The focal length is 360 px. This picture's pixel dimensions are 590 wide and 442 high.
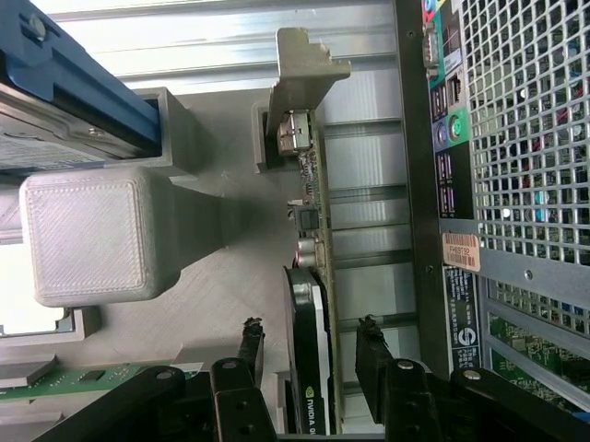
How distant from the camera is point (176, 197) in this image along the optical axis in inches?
3.78

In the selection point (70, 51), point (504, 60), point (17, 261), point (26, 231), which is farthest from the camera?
point (17, 261)

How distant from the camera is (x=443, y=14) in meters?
0.177

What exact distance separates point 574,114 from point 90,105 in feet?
0.495

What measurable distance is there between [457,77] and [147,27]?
0.178 metres

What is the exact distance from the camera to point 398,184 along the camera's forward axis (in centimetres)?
22.1

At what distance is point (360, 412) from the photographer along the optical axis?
22.7 cm

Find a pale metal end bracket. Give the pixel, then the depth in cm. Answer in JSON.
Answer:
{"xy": [300, 74], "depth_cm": 9.5}

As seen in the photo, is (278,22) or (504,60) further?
(278,22)

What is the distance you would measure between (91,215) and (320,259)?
0.087 meters

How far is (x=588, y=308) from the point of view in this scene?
10.8 centimetres

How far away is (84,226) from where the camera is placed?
0.241 feet

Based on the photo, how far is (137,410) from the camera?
83mm

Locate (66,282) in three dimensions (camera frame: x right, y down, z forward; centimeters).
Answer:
(-4.7, 1.2, 7.4)

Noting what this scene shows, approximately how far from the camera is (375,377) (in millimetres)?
115

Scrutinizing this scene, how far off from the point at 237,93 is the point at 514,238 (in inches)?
6.42

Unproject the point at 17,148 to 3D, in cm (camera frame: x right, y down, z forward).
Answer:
(-10.8, -3.0, 14.0)

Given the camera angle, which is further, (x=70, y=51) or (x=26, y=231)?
(x=70, y=51)
